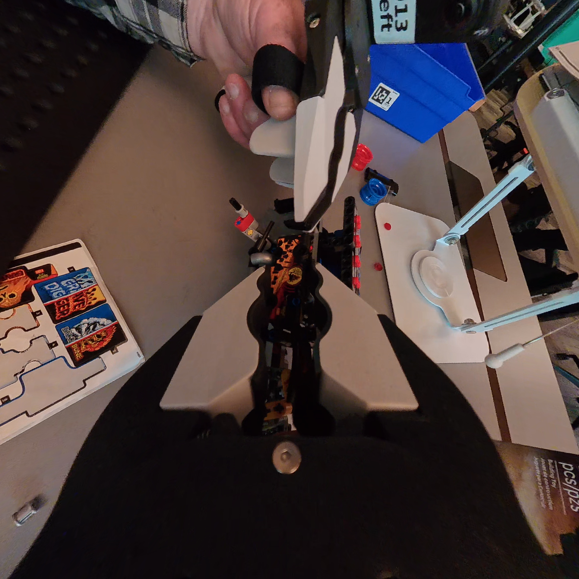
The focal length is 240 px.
Input: Estimate the distance from the camera to the point at (x=184, y=103).
[a] 27 cm [b] 40 cm
Output: a
Input: Estimate the distance from the camera to the point at (x=139, y=523).
[a] 4 cm [b] 2 cm
Output: a
Input: Estimate the distance from the camera to the point at (x=490, y=410).
[a] 31 cm [b] 57 cm
Output: a
Input: Estimate the distance from the camera to the point at (x=57, y=55).
[a] 39 cm [b] 20 cm [c] 75 cm [d] 144 cm
Output: b
Input: Estimate the distance from the camera to the point at (x=181, y=266).
[a] 21 cm [b] 31 cm
Output: a
Input: Estimate the distance from the camera to the point at (x=559, y=413).
[a] 36 cm [b] 124 cm [c] 55 cm [d] 82 cm
Output: a
Input: Give the depth of the point at (x=184, y=14) relative to the camera.
[a] 36 cm [b] 10 cm [c] 19 cm
Output: c
